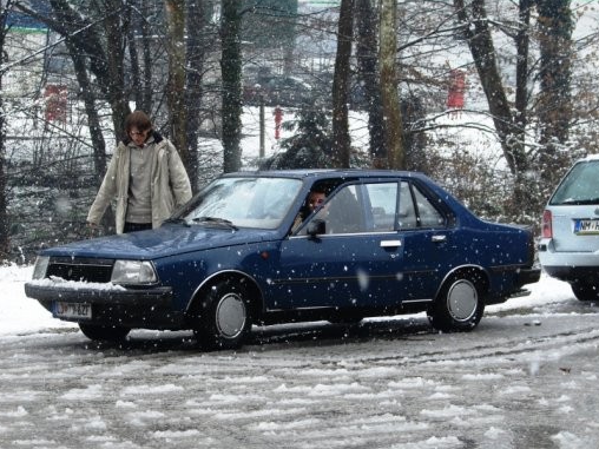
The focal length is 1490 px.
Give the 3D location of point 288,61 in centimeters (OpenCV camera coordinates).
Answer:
(-26, -372, 3428)

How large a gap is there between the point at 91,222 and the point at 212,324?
2580 millimetres

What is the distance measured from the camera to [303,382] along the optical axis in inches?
394

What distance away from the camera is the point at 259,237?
12.1m

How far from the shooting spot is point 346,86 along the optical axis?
3005 centimetres

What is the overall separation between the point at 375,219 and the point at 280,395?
12.7ft

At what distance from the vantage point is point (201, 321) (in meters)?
11.7

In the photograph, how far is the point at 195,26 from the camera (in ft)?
104

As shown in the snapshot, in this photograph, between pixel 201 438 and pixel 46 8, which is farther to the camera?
pixel 46 8

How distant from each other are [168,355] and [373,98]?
2109cm

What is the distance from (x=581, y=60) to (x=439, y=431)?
24148 mm

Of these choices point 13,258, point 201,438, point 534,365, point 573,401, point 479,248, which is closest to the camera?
point 201,438

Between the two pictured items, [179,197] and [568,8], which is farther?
[568,8]

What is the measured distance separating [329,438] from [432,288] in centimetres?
557

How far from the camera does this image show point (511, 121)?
30.3 metres

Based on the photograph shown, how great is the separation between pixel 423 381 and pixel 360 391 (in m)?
0.68

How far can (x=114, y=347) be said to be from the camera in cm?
1219

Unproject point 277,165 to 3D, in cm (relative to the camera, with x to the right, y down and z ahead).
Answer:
(-45, -121, 3076)

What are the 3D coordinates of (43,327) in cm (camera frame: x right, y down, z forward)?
(-236, 94, 1375)

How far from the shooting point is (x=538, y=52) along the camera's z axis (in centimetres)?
3475

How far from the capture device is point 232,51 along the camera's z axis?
3189 cm

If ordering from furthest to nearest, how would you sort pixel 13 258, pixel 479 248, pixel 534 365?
pixel 13 258 > pixel 479 248 > pixel 534 365
